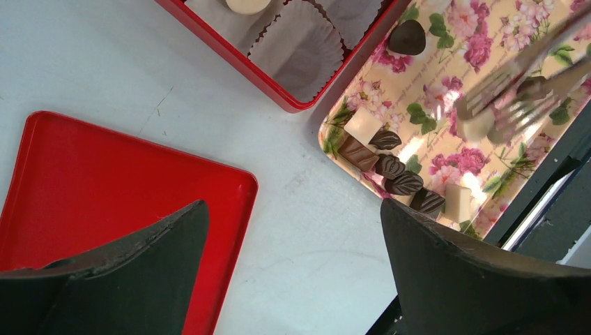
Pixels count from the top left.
(1) Give the paper cup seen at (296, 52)'s location relative to the fingertip point as (x, y, z) in mm; axes follow the camera with x right, y down, z forward.
Solution: [1, -124, 127]
